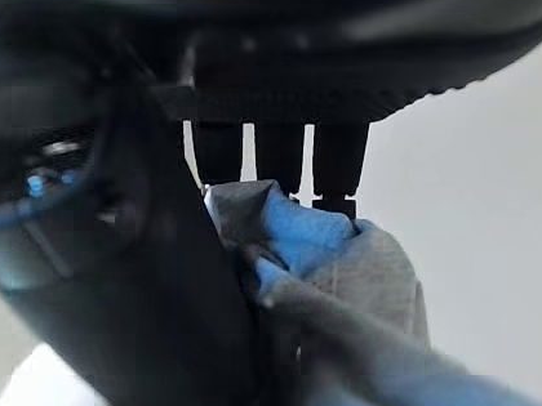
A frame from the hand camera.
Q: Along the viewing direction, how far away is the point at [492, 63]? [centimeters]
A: Close to 6.9 centimeters.
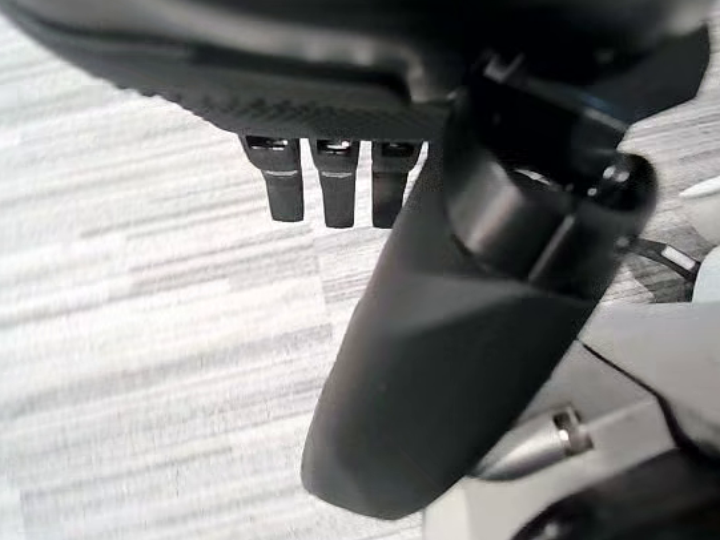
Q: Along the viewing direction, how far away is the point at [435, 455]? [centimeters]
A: Close to 7.6 centimeters.
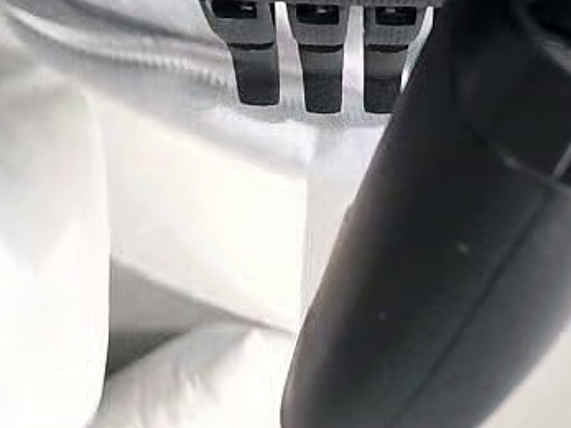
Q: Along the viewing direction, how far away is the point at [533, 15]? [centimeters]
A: Close to 4.8 centimeters.
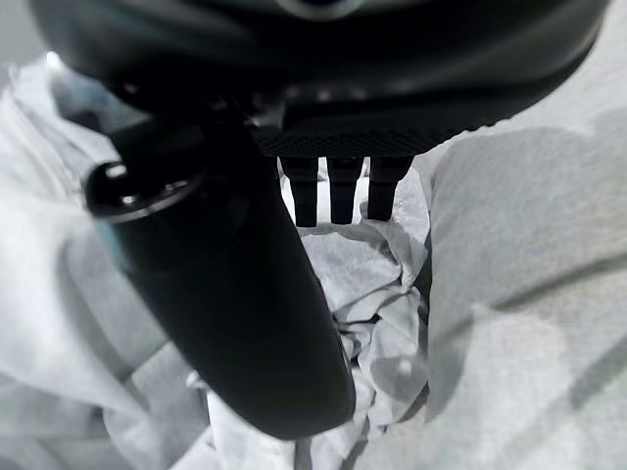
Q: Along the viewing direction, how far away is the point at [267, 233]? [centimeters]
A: Close to 6.3 centimeters.
